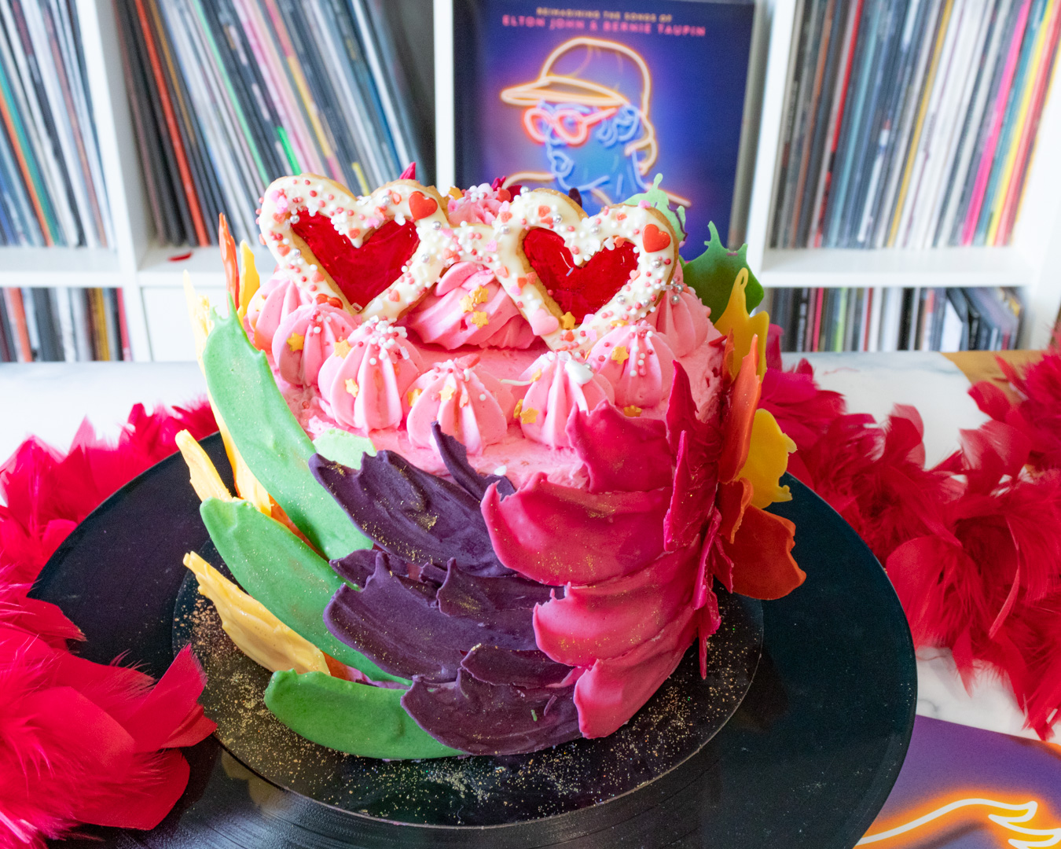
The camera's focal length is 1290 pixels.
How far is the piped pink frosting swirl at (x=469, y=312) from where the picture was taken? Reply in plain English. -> The piped pink frosting swirl at (x=469, y=312) appears at a camera distance of 42.2 centimetres.
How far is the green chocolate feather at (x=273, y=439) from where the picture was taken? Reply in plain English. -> The green chocolate feather at (x=273, y=439) appears at a camera distance of 39.2 centimetres.
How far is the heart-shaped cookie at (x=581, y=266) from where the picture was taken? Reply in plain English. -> The heart-shaped cookie at (x=581, y=266) appears at a camera distance of 42.2 centimetres.
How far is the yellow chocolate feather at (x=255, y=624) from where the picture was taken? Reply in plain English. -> The yellow chocolate feather at (x=255, y=624) appears at a camera distance of 41.4 centimetres.
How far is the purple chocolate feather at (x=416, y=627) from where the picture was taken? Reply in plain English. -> The purple chocolate feather at (x=416, y=627) appears at a camera distance of 39.0 centimetres.
